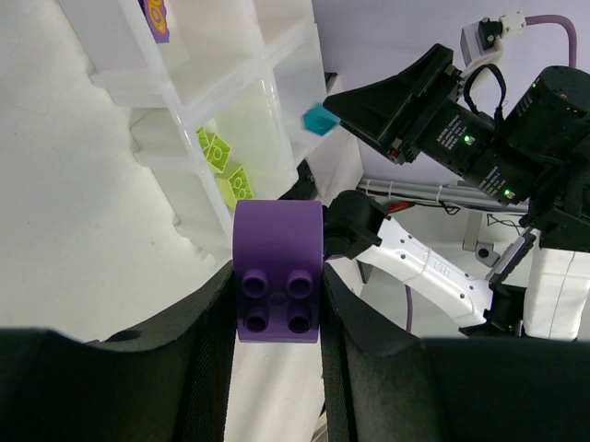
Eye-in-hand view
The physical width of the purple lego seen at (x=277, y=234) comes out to 29 mm.
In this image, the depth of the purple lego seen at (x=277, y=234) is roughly 121 mm.
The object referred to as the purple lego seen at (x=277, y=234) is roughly 51 mm long.
